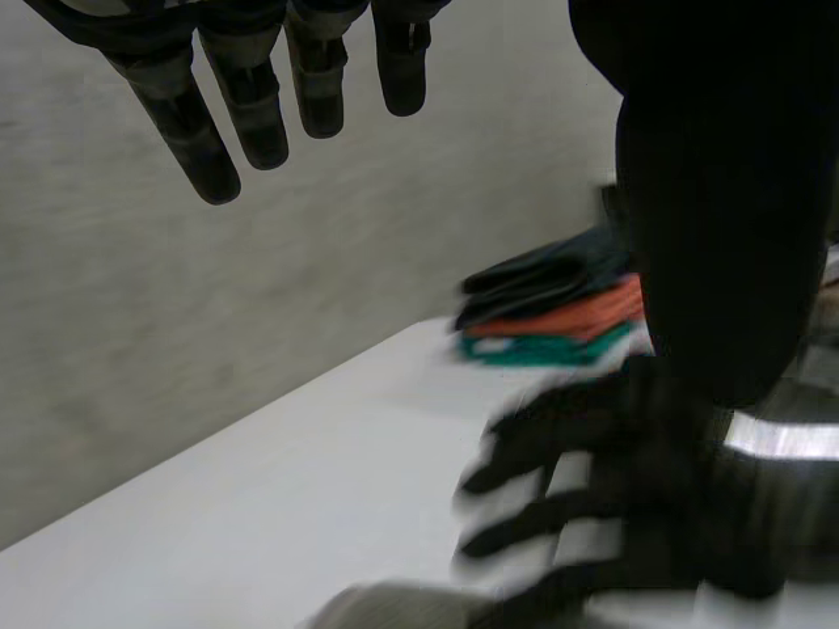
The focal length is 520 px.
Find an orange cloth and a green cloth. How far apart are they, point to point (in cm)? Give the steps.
Orange cloth: at (584, 320), depth ≈ 62.8 cm
Green cloth: at (534, 350), depth ≈ 67.9 cm
Gap in the image plane ≈ 6.4 cm
Depth gap = 67.9 - 62.8 = 5.1 cm
Total distance = sqrt(gap in the image plane^2 + depth gap^2) = sqrt(6.4^2 + 5.1^2) = 8.2 cm
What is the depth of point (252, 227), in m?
0.767
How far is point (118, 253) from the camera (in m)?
0.629
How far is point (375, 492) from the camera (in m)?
0.482
